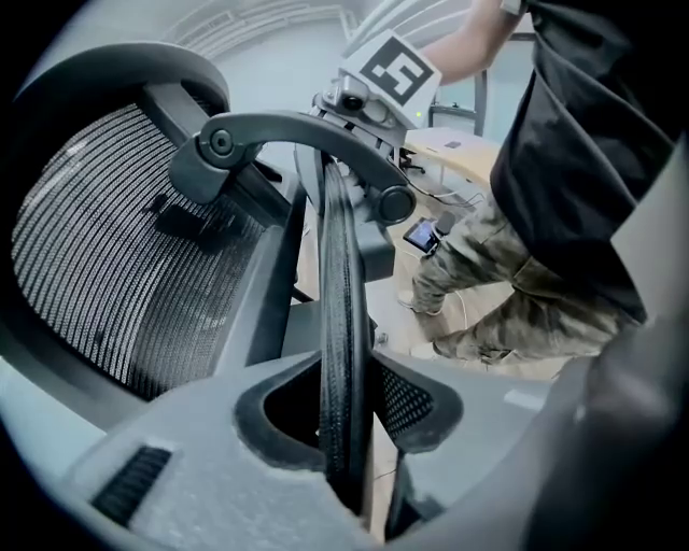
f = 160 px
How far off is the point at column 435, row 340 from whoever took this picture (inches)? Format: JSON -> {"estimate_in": 34.1}
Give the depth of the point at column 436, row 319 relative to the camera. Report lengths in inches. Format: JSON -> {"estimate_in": 40.3}
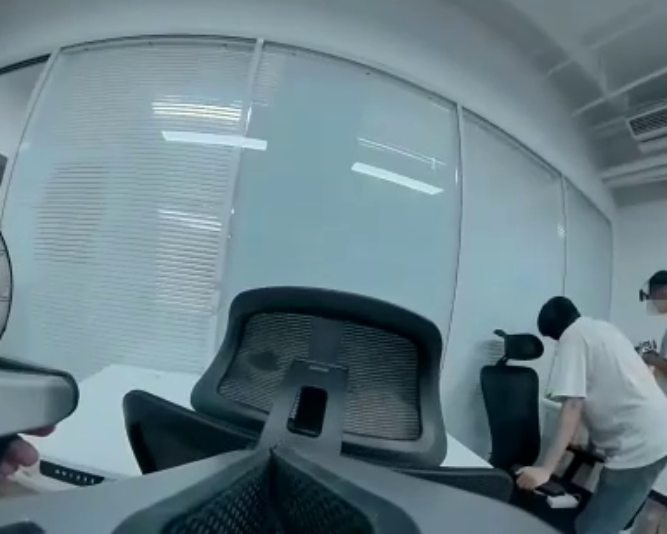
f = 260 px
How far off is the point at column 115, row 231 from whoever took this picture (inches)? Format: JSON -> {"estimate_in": 32.5}
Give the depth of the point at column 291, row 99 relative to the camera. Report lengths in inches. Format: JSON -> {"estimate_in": 44.5}
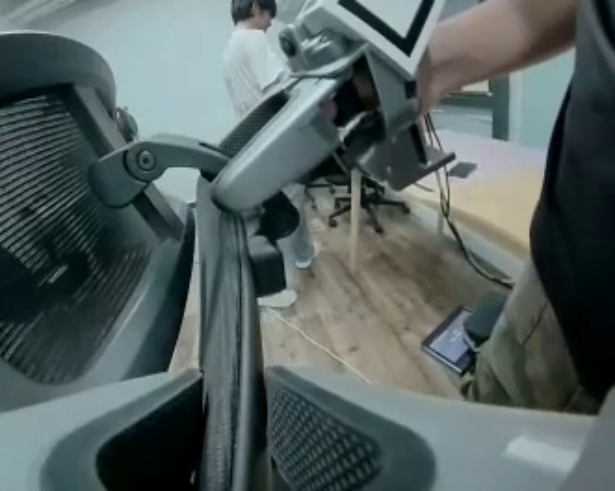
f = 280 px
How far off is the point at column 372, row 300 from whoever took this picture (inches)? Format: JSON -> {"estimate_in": 63.7}
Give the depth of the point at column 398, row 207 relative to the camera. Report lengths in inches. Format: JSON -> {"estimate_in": 100.9}
